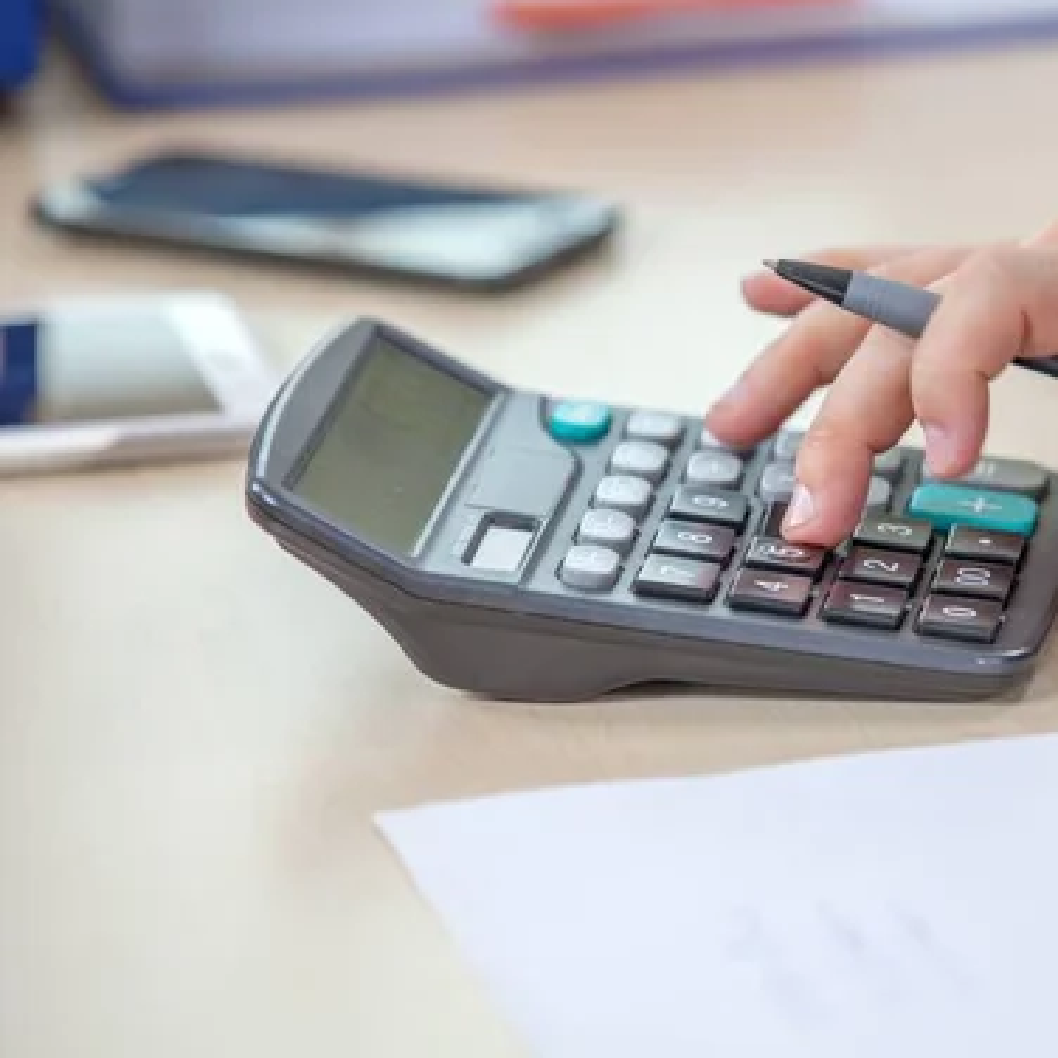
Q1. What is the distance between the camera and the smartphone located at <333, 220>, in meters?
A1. 1.000 m

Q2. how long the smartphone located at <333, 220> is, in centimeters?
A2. 15.1 cm

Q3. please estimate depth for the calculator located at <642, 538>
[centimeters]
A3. 77.5 cm

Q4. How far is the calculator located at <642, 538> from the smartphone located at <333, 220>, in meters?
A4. 0.257 m

